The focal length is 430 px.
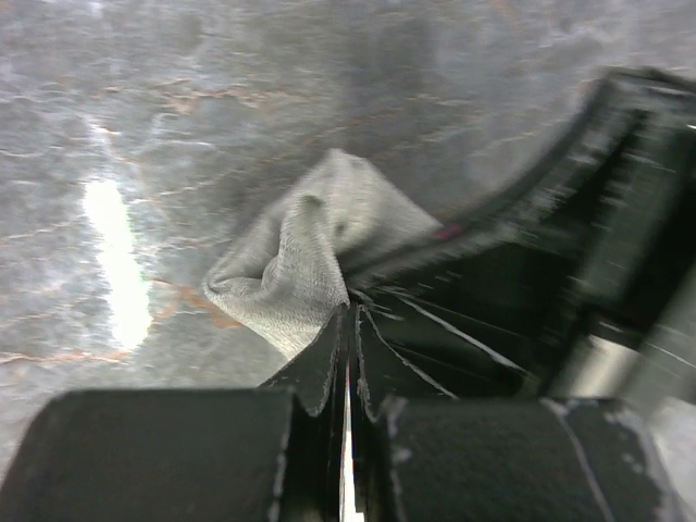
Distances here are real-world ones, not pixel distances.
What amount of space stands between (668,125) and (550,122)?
0.120m

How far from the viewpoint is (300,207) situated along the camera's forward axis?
154mm

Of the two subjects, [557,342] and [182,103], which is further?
[182,103]

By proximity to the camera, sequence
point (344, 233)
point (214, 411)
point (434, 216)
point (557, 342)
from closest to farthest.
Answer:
point (214, 411) < point (557, 342) < point (344, 233) < point (434, 216)

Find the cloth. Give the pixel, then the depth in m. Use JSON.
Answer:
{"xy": [305, 257], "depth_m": 0.148}

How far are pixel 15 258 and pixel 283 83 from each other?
110 millimetres

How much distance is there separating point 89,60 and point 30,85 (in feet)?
0.063

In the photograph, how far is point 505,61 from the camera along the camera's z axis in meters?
0.176

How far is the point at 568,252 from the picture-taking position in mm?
104

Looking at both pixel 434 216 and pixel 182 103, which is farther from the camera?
pixel 434 216

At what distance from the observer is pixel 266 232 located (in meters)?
0.162

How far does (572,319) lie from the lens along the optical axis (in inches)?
4.15

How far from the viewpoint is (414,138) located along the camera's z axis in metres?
0.174

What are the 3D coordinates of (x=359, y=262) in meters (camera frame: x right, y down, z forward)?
(0.002, 0.000, 0.156)

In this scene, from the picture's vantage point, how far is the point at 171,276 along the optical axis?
160 millimetres

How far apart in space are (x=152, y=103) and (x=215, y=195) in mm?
36

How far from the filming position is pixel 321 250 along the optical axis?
148 millimetres

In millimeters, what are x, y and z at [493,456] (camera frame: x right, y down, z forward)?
(10, 14, 31)
